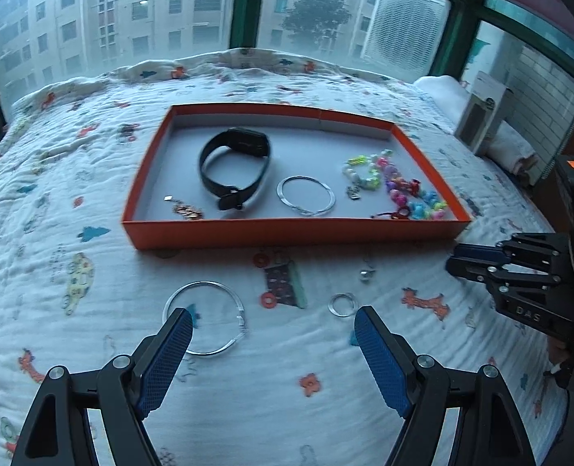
I'd like the distance from the camera to the spot at pixel [197, 79].
Close to 382 mm.

what depth is the spot at pixel [387, 209] at
Maybe 230 mm.

What's the camera's distance to the spot at pixel [90, 216]?
170 mm, roughly.

The spot at pixel [318, 433] and the spot at pixel [383, 98]: which one is nearer to the camera?
It looks like the spot at pixel [318, 433] is nearer.

Camera-to-spot at pixel [238, 316] range?
Depth: 145 mm.

does the camera sit more than 200 mm from the spot at pixel [147, 65]
yes

